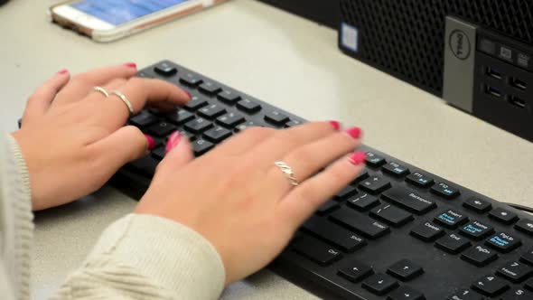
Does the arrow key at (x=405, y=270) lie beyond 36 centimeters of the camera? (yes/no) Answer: Yes
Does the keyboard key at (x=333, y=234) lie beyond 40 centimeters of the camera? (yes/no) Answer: Yes
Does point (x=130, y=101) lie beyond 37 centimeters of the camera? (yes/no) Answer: Yes
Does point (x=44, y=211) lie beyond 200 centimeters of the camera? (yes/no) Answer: No
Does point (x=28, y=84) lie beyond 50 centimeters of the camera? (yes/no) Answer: Yes
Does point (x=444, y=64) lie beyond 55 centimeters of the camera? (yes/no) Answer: Yes
